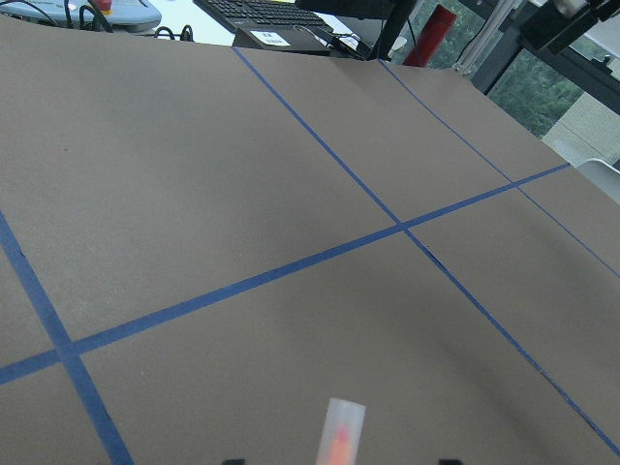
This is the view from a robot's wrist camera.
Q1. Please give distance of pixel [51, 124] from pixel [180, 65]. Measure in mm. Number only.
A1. 230

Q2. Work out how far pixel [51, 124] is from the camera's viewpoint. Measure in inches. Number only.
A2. 16.1

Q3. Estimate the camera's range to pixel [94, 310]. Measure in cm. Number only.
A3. 30.5

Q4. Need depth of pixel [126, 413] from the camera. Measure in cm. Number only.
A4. 26.9

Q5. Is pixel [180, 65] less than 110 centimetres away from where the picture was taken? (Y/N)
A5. Y

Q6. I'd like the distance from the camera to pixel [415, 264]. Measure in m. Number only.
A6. 0.516

